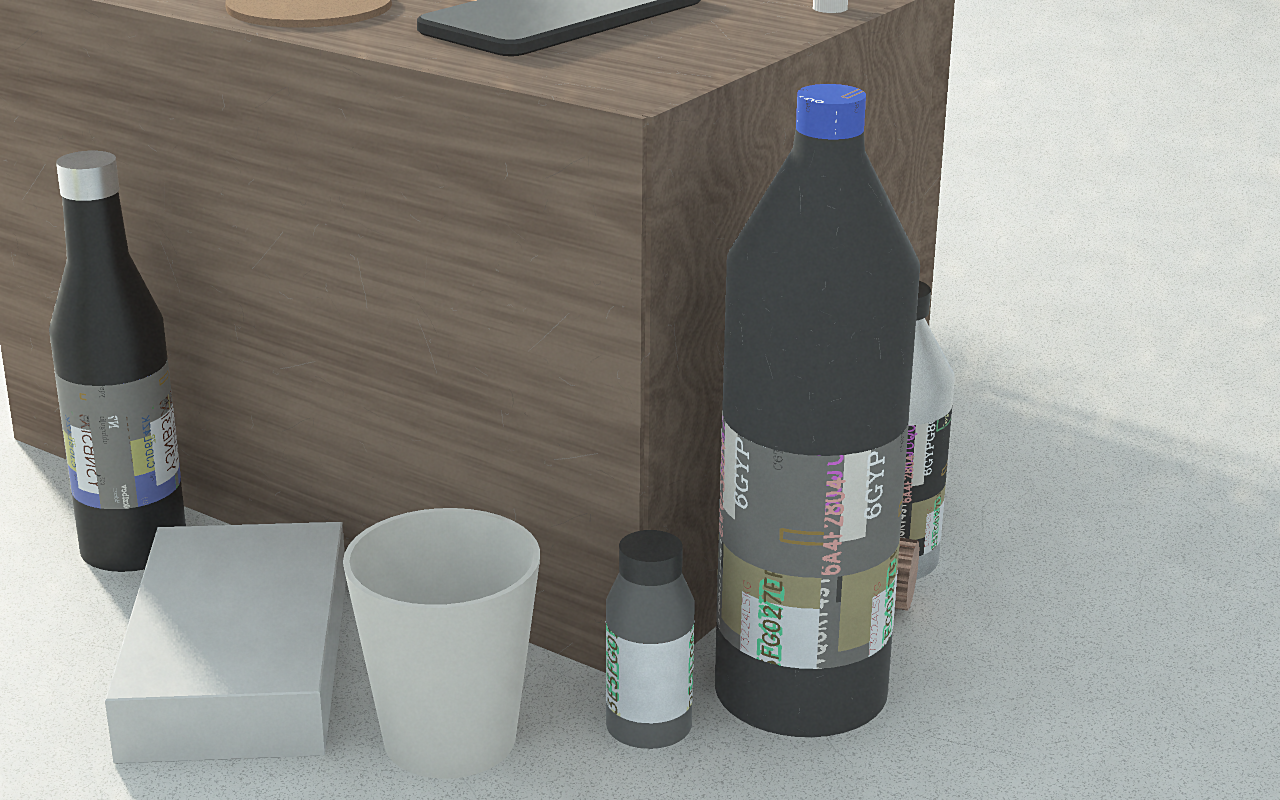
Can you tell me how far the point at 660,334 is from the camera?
908 millimetres

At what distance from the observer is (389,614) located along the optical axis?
86.4cm

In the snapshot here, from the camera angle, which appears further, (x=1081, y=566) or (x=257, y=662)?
(x=1081, y=566)

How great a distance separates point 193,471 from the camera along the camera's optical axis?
1.13 metres

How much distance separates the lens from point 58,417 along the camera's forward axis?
1.19 m

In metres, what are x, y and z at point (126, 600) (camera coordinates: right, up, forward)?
(-0.280, -0.109, 1.053)

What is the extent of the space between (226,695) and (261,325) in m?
0.23

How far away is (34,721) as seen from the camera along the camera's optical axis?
952 millimetres

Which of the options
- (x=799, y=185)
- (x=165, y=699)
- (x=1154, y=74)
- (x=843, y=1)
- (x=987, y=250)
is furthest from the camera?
(x=1154, y=74)

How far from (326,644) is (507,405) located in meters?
0.15

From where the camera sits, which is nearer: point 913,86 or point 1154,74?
point 913,86

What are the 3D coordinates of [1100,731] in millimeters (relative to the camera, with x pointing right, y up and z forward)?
(226, -163, 951)

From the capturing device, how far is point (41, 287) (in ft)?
3.77

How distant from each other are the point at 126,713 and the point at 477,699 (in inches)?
6.60

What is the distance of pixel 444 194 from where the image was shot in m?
0.94

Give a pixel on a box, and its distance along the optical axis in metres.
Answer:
(230,645), 0.947 metres

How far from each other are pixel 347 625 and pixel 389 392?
0.13 meters

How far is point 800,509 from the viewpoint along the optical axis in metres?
0.89
